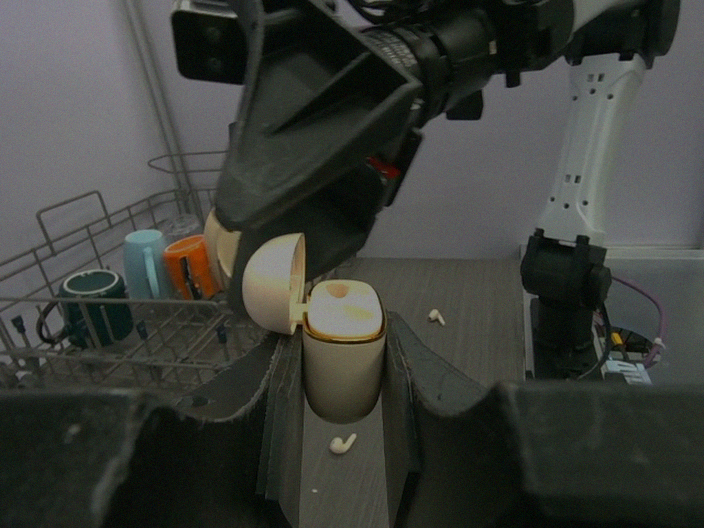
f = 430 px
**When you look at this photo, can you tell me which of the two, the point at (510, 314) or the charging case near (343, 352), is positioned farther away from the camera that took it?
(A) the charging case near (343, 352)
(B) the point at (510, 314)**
B

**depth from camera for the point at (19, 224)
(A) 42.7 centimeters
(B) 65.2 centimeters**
B

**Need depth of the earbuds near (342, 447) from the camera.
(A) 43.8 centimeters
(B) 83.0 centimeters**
A

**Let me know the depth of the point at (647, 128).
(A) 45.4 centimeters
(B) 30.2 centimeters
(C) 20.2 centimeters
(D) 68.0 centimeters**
D

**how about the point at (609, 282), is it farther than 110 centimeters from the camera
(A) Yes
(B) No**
B

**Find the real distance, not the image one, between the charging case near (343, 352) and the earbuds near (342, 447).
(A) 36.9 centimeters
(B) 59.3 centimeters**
A

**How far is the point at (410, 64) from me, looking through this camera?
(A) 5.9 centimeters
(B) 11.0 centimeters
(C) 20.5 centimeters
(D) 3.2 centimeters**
C

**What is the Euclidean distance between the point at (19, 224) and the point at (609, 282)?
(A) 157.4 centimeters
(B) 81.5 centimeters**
B

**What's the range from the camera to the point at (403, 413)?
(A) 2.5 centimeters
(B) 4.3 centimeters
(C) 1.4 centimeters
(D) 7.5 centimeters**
D

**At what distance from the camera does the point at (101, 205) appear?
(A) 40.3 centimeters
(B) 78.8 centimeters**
B

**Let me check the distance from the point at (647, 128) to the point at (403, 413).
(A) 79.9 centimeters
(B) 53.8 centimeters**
A

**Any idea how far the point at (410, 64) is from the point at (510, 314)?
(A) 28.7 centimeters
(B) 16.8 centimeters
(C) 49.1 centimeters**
C

